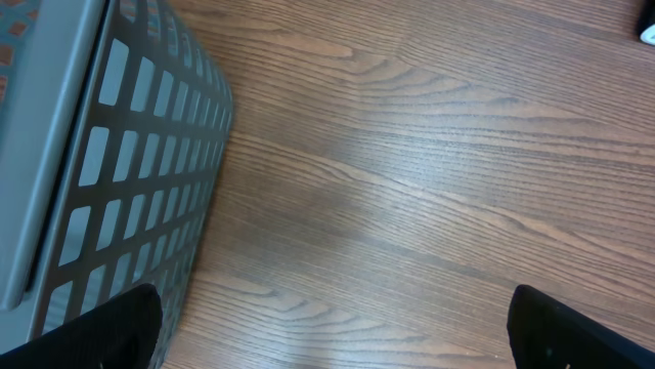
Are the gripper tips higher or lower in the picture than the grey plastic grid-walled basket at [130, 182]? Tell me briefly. The gripper tips are lower in the picture.
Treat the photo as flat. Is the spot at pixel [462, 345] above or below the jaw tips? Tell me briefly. The spot at pixel [462, 345] appears below the jaw tips in the photo.
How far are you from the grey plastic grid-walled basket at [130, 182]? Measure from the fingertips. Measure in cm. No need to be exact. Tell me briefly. approx 14 centimetres
